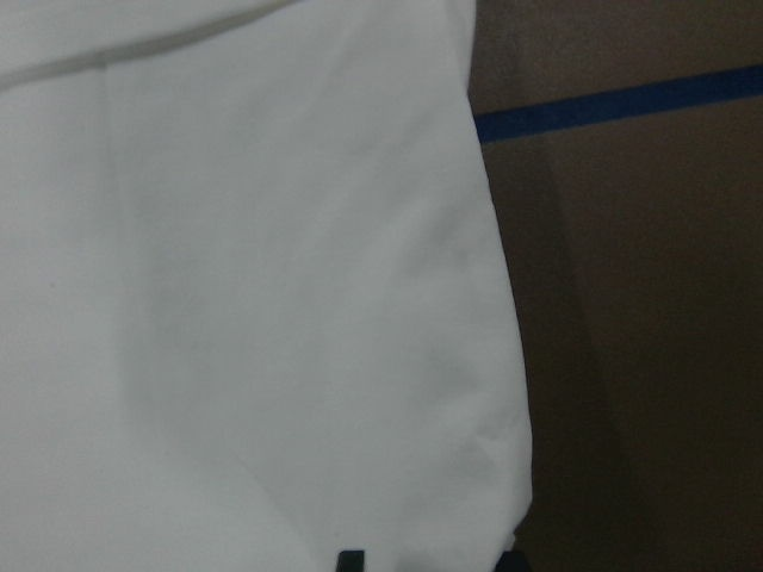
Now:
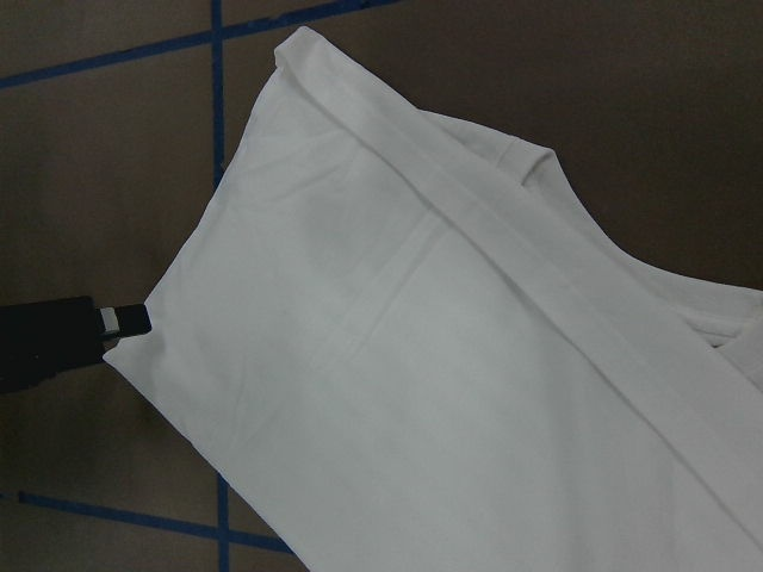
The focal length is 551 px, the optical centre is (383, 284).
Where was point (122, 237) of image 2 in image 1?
out of view
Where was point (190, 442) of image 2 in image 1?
out of view
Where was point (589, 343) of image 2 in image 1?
out of view
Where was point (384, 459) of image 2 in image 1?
out of view
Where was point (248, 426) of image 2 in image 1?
out of view
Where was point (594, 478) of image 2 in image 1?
out of view
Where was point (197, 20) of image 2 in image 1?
out of view
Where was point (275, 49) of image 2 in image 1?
out of view
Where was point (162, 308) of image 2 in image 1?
out of view
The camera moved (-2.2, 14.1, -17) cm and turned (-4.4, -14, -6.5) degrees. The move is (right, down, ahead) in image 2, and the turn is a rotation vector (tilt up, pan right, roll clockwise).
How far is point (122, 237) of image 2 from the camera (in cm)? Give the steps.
Match in image 1: out of view, so can't triangulate
Estimated depth ≈ 46.6 cm
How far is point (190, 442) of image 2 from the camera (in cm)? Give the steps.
Match in image 1: out of view, so can't triangulate
Estimated depth ≈ 44.1 cm
